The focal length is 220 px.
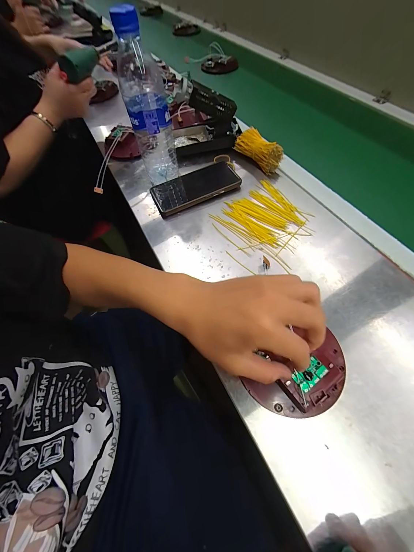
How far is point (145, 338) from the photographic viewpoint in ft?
1.630

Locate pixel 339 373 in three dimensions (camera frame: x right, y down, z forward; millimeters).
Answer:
(141, 105, 233)

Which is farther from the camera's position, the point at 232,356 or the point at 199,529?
the point at 199,529

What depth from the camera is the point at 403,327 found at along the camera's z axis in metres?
0.270

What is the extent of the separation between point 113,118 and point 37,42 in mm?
295

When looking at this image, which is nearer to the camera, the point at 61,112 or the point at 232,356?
the point at 232,356

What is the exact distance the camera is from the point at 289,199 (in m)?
0.396

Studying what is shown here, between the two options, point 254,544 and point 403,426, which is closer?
point 403,426

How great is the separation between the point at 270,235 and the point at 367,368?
21.7 cm

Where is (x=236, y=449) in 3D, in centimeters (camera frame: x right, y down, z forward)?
(5.7, 34.1, 42.8)

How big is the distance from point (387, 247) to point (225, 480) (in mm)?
483

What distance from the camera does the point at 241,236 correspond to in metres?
0.356

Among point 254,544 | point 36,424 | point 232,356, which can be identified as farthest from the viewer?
point 254,544

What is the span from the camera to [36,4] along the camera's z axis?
1279 millimetres

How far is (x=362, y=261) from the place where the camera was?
322 millimetres

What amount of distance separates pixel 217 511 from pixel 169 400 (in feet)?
0.634

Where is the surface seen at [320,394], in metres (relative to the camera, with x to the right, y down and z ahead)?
(0.117, 0.123, 0.225)

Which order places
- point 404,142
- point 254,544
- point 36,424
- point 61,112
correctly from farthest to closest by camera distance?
point 61,112 → point 404,142 → point 254,544 → point 36,424

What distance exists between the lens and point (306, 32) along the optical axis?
3.437 ft

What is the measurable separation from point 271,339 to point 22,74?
0.757 m

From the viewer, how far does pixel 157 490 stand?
0.388 metres

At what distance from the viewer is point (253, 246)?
347 millimetres

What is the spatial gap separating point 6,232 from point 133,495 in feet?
1.515
